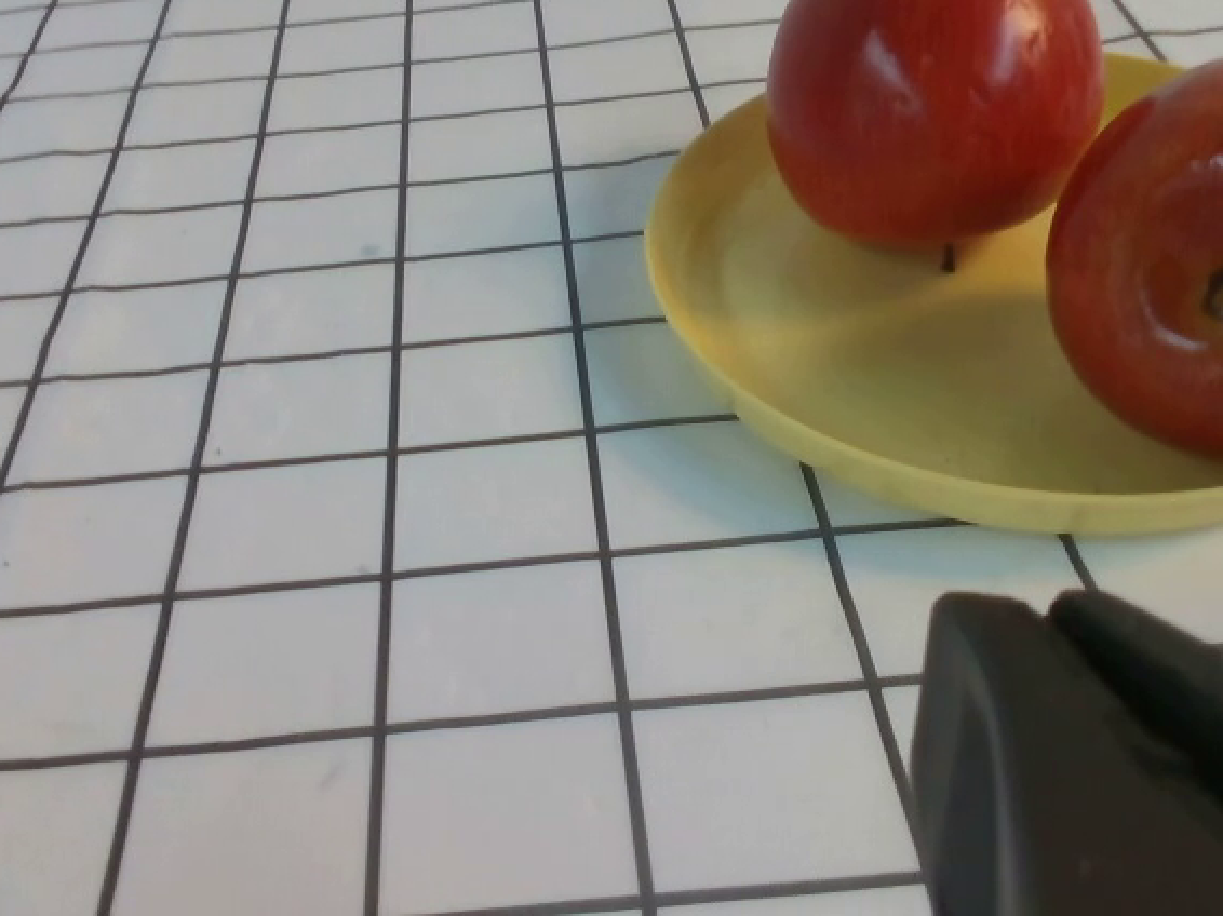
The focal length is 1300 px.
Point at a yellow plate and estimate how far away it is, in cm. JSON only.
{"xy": [919, 381], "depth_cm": 31.1}
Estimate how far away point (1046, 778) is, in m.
0.082
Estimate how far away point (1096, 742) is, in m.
0.084
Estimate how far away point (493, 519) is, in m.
0.296
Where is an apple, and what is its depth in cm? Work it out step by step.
Location: (1135, 236)
Endpoints: (1135, 102), (1135, 426)
Span in pixels = 426 - 102 = 324 px
True span ≈ 6.7 cm
Distance = focal length * true span / span in pixels = 1300 * 6.7 / 324 = 26.9 cm
